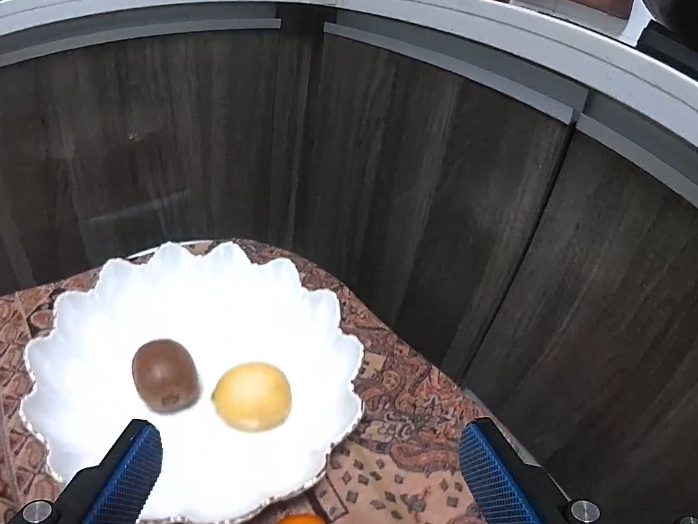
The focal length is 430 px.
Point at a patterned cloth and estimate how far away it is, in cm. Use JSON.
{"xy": [414, 520], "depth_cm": 30.3}
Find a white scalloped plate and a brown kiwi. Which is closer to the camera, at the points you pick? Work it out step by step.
White scalloped plate: pixel (83, 326), depth ≈ 36.3 cm
Brown kiwi: pixel (164, 375), depth ≈ 33.0 cm
Depths: 33.0 < 36.3
Answer: brown kiwi
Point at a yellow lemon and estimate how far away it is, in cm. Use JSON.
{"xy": [250, 395], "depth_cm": 33.0}
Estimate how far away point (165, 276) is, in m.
0.42
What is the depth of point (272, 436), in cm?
34.6
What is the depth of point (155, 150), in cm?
50.2
